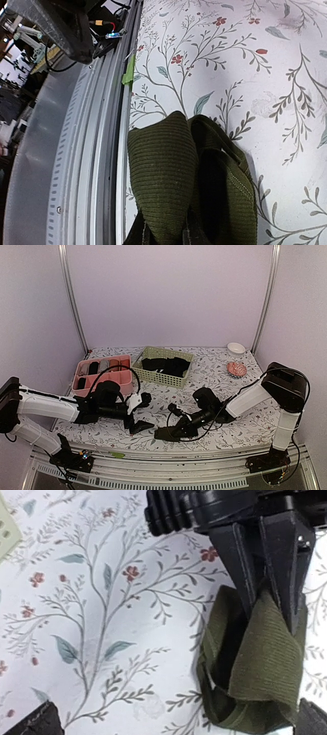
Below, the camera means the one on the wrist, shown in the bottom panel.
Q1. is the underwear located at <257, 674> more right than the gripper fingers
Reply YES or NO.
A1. YES

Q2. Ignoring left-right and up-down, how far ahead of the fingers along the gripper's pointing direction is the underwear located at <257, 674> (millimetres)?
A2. Still 47 mm.

